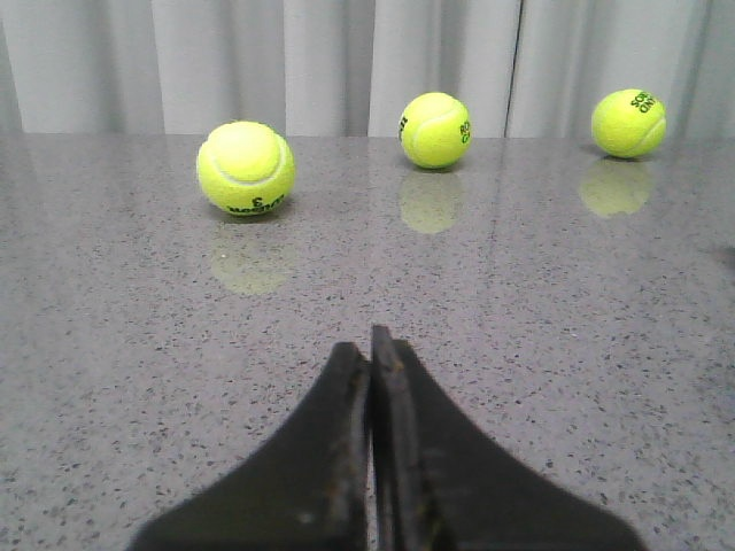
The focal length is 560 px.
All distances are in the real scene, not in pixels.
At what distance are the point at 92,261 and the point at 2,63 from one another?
0.385 meters

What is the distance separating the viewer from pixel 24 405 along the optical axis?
0.768 feet

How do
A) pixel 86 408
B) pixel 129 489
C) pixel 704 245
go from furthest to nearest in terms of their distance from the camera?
pixel 704 245 > pixel 86 408 > pixel 129 489

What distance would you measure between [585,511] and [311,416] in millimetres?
42

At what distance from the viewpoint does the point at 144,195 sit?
471 millimetres

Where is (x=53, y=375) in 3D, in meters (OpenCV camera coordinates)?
(-0.140, 0.056, 0.252)

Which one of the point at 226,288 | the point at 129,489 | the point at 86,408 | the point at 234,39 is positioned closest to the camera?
the point at 129,489

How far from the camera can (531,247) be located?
0.375 meters

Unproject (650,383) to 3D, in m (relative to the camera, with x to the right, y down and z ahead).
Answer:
(0.121, 0.058, 0.244)

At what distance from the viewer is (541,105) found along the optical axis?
0.644 m

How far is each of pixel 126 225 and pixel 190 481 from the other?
0.864 ft

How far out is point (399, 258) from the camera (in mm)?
361

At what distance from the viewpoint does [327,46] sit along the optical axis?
608 millimetres

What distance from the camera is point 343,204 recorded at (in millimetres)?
451

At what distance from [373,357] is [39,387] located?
0.197 metres

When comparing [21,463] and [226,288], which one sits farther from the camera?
[226,288]

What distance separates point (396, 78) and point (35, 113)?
0.403 metres

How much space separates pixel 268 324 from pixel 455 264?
12.6 centimetres

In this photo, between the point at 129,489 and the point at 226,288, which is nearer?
the point at 129,489

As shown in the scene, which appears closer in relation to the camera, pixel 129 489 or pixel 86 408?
pixel 129 489

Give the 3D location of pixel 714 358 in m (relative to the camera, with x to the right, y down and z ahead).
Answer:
(0.158, 0.050, 0.259)

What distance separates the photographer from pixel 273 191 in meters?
0.403

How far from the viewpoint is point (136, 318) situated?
0.972 ft
